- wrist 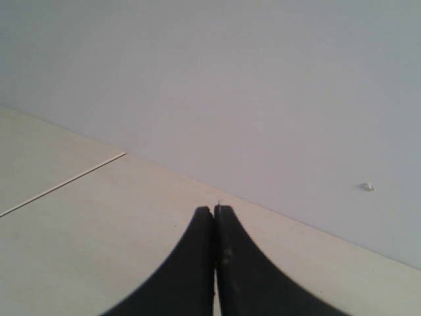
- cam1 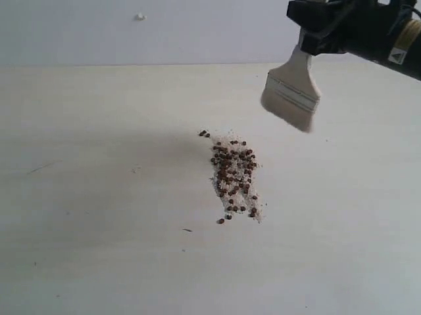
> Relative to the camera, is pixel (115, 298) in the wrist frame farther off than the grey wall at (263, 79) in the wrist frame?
No
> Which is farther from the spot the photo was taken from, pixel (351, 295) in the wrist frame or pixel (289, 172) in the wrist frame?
pixel (289, 172) in the wrist frame
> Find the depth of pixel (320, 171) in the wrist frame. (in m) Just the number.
0.642
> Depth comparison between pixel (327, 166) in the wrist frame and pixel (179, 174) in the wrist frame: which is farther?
pixel (179, 174) in the wrist frame
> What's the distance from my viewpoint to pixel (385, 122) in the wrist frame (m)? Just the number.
0.574
